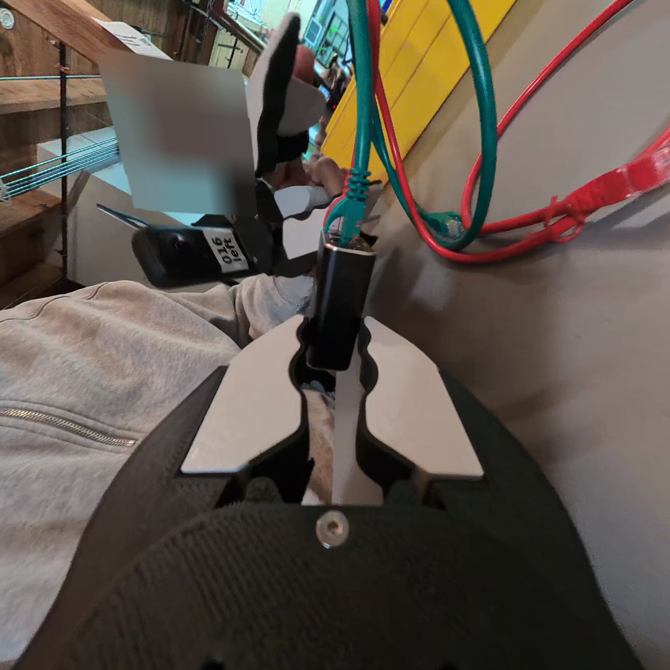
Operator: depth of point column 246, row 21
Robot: 186.8 in
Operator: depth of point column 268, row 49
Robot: 5.9 in
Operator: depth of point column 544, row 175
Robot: 6.3 in
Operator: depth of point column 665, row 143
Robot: 4.2 in
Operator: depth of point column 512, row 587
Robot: 1.7 in
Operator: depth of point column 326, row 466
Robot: 10.1 in
